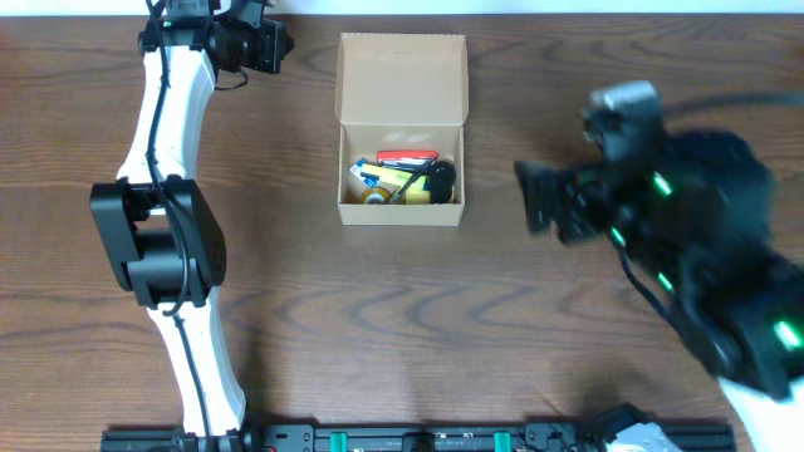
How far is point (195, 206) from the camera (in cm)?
52.3
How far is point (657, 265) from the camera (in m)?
0.418
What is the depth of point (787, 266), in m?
0.374
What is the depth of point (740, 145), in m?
0.362
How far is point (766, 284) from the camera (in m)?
0.363
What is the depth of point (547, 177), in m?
0.477
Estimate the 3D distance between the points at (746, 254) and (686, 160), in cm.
7.7
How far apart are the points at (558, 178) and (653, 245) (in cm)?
9.7
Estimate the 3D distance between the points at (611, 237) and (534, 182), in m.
0.077
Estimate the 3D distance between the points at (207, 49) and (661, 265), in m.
0.508
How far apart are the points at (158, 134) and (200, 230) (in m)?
0.105
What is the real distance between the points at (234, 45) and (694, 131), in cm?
56.6
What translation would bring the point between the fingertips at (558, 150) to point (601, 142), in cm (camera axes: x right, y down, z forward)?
4.4, -0.8, 0.5
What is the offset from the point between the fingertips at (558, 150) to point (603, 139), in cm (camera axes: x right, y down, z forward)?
4.5, -1.0, 0.0
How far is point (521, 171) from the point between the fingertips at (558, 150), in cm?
5.0
